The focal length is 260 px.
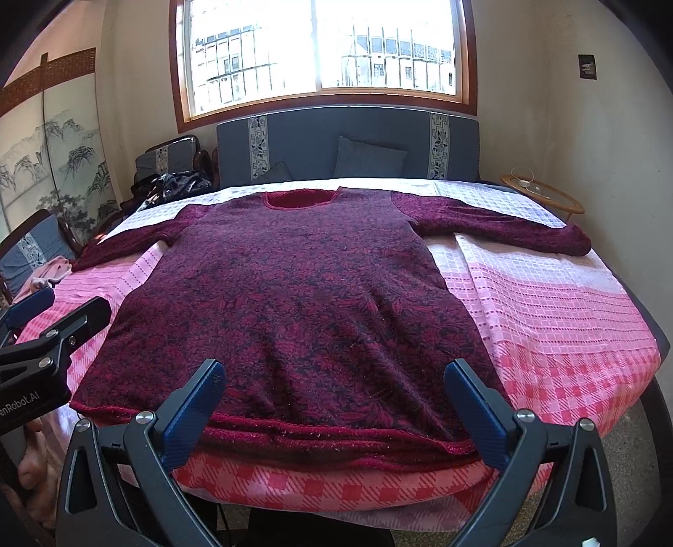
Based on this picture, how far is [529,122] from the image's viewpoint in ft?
4.008

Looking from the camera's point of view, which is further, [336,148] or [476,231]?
[336,148]

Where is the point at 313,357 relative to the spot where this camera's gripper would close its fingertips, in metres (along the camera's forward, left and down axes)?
(0.074, 0.018, 0.019)

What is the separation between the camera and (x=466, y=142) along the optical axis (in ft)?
4.153

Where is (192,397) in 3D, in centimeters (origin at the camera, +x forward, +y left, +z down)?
(7.9, 5.2, 4.0)

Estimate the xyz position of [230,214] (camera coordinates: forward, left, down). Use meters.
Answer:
(0.485, 0.213, -0.146)

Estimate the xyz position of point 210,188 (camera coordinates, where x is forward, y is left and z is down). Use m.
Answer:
(1.188, 0.658, -0.518)

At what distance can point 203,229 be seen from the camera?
16.92 inches

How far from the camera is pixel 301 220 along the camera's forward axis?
436 mm

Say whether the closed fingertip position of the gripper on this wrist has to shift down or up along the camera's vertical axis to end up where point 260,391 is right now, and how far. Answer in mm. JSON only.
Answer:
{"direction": "down", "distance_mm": 41}

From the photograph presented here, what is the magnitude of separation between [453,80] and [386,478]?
2.155 meters

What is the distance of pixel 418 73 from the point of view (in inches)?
51.87

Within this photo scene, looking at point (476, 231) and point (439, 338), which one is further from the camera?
point (476, 231)

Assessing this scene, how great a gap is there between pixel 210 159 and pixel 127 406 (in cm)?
179.9

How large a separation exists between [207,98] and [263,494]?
227.7 centimetres

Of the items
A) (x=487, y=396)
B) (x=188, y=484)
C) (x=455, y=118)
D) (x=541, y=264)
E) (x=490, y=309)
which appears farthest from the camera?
(x=455, y=118)

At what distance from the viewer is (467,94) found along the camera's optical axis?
1.229 m

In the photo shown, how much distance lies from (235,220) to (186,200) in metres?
0.444

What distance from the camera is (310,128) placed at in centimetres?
131.3

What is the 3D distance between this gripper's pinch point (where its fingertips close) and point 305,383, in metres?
0.063

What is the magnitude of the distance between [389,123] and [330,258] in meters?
1.338

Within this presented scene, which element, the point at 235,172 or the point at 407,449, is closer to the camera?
the point at 407,449

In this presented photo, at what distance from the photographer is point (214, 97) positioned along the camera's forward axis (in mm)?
1456

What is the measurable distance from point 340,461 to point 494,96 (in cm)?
209.3

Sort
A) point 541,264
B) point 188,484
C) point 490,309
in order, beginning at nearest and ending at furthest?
point 188,484 → point 490,309 → point 541,264

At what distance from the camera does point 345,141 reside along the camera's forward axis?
1271mm

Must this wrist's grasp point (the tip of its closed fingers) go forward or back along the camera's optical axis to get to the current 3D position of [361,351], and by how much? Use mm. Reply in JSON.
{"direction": "forward", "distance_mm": 76}
